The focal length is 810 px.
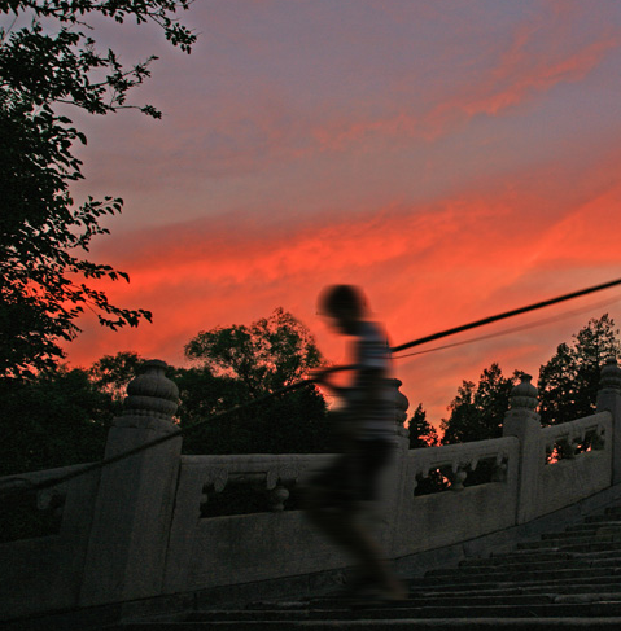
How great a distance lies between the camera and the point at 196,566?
21.4 feet

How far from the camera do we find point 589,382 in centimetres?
4430

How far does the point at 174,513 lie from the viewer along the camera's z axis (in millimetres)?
6454

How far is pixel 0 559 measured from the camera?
19.3ft

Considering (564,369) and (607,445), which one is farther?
(564,369)

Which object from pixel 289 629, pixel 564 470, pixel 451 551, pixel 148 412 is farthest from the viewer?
pixel 564 470

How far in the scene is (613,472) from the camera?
1136 centimetres

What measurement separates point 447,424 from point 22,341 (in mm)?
48511

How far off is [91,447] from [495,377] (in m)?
38.7

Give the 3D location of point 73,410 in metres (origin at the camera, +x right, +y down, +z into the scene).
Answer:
(-4.44, 1.77, 15.33)

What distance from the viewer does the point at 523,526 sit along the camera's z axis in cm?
961

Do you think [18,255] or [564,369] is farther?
[564,369]

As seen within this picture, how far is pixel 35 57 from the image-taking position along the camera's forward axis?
34.7 ft

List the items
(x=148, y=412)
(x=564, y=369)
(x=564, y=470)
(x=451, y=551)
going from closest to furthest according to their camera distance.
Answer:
(x=148, y=412)
(x=451, y=551)
(x=564, y=470)
(x=564, y=369)

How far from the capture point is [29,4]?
11.0 metres

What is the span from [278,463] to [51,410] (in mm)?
8117

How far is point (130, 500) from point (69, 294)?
17.7ft

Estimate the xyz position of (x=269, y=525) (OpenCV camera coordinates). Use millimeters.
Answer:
(-361, 1830, 7093)

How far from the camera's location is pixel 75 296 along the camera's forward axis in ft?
35.9

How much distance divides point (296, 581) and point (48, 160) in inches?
234

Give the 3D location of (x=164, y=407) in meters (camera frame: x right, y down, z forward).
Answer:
(-1.17, 0.74, 6.55)

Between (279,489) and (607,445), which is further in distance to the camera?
(607,445)

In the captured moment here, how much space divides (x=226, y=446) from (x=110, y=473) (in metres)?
29.2
